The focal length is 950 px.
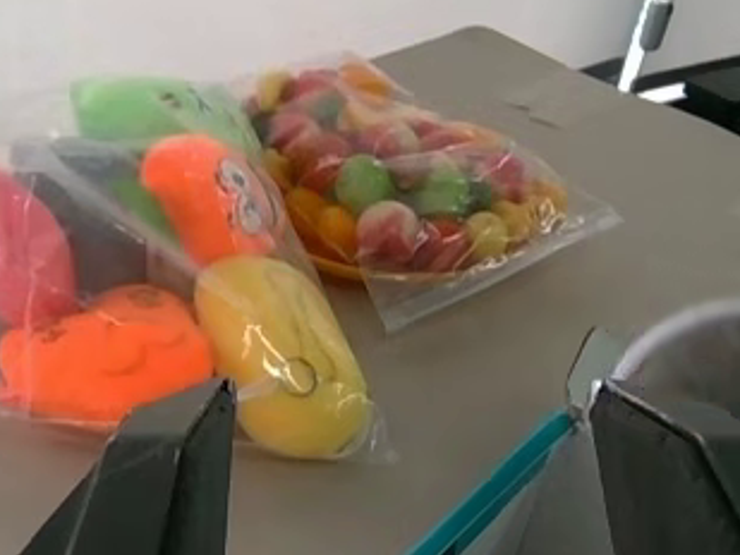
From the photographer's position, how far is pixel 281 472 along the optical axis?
372mm

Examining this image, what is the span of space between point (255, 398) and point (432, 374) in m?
0.11

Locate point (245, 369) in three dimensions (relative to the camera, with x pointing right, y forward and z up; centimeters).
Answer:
(-4.6, 34.6, -3.4)

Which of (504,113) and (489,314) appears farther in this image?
(504,113)

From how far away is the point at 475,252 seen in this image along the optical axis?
46.2 centimetres

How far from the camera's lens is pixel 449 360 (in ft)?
1.45

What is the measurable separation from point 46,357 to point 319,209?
0.576 ft

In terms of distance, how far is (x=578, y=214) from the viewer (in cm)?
51.4

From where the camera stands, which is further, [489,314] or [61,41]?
[61,41]

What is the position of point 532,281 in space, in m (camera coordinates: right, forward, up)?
(0.087, 0.513, -0.003)

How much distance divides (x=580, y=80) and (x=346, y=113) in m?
0.34

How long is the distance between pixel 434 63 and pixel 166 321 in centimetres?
50.3

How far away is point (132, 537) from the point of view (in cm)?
6.7

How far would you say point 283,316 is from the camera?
35.9 cm

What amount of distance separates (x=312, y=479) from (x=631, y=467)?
0.943ft

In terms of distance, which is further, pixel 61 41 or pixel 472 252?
pixel 61 41

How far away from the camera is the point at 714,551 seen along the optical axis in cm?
7.2

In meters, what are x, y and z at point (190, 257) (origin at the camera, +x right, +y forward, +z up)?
(-0.071, 0.371, 0.008)

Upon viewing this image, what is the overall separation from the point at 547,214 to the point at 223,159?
0.587 ft

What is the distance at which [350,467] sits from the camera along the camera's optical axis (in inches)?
14.85

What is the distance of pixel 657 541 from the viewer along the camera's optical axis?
0.09 m
